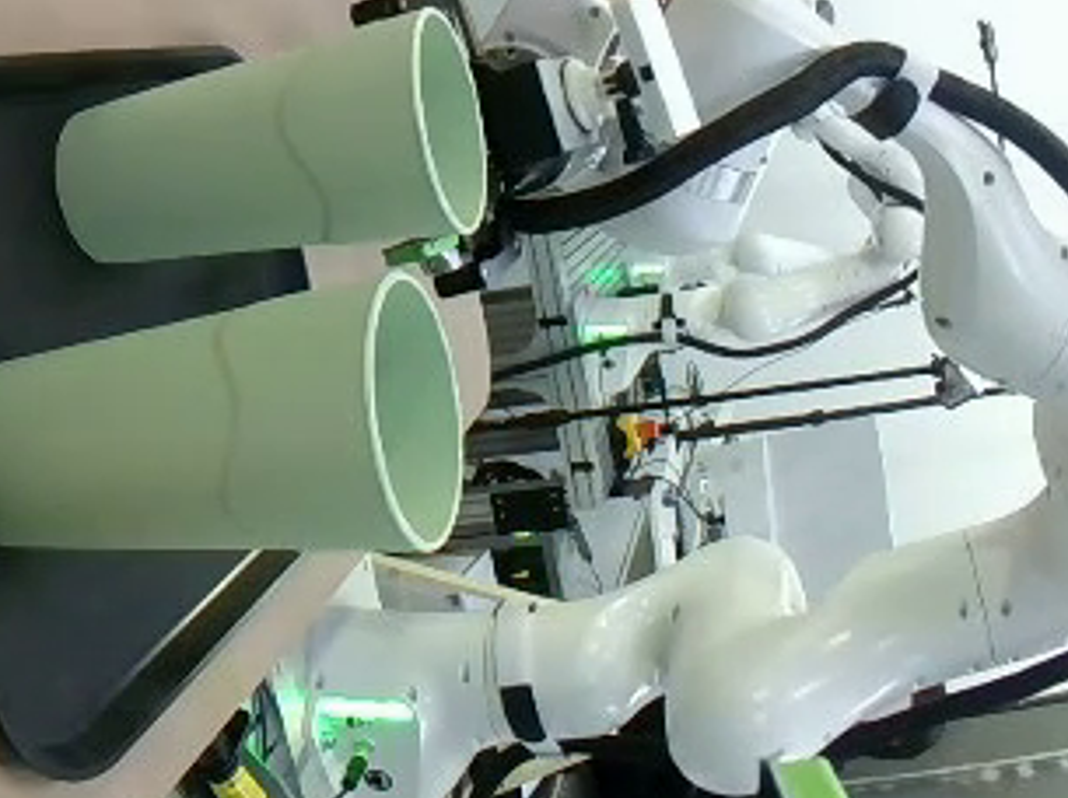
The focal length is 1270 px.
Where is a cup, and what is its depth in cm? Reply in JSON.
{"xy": [292, 421], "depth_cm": 35.1}
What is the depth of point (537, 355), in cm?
237.3
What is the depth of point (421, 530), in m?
0.39
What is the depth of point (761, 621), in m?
0.86
